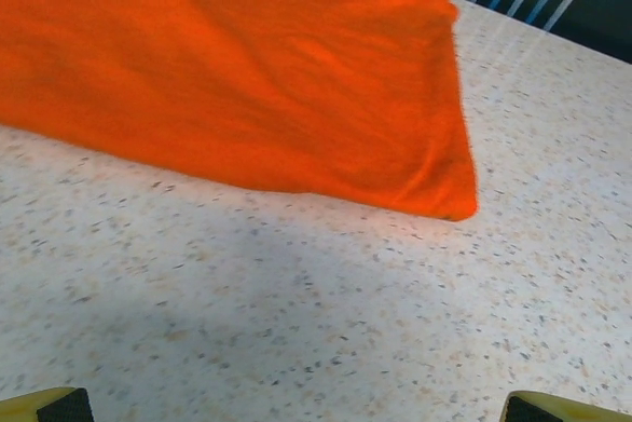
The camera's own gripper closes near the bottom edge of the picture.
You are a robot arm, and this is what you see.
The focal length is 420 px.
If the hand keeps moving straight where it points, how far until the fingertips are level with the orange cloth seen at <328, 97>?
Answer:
Approximately 17.7 centimetres.
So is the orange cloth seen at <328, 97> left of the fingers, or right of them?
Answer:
Right.
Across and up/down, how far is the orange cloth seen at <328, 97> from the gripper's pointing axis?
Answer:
Right 1.8 centimetres / up 4.7 centimetres.
